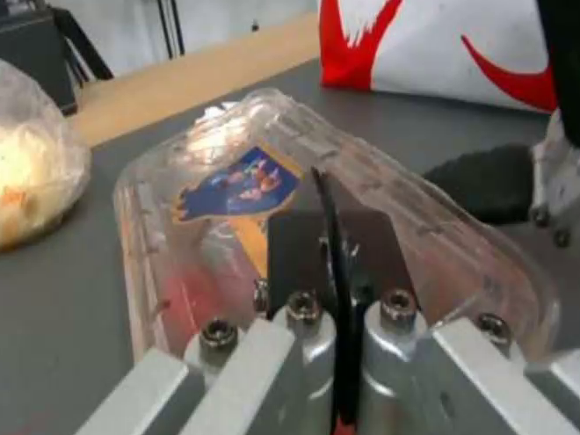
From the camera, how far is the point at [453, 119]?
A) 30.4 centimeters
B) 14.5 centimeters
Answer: A
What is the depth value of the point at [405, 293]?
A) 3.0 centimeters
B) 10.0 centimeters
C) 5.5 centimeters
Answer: B
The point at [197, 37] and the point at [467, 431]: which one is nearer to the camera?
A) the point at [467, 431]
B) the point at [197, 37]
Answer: A
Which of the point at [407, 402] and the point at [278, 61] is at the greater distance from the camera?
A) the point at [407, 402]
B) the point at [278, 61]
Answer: B
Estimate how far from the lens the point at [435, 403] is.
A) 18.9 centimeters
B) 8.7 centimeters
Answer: B
